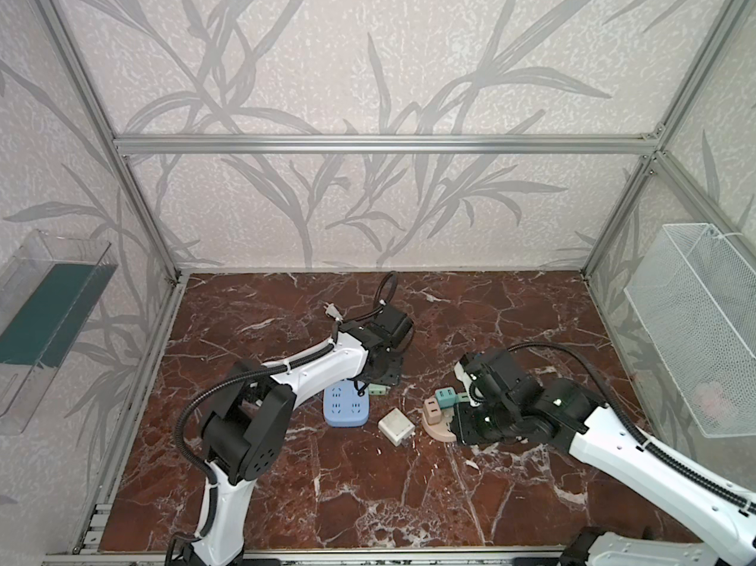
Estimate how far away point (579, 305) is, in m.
1.17
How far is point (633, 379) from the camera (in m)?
1.07
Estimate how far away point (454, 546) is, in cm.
79.6
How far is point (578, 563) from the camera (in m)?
0.65
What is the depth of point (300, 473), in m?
0.88
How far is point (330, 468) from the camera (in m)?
0.88
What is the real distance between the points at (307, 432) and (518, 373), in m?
0.51
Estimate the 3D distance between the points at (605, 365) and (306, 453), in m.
0.73
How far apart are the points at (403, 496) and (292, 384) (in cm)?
43.9
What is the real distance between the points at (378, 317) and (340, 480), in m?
0.35
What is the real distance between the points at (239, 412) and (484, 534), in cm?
53.9
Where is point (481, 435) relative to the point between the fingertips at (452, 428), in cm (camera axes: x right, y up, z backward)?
2.3, 1.7, 10.3
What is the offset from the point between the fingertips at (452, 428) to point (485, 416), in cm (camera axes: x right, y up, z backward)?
2.4, 5.0, 12.3
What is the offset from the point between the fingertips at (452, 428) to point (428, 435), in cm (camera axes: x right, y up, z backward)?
-2.2, -5.5, -14.5
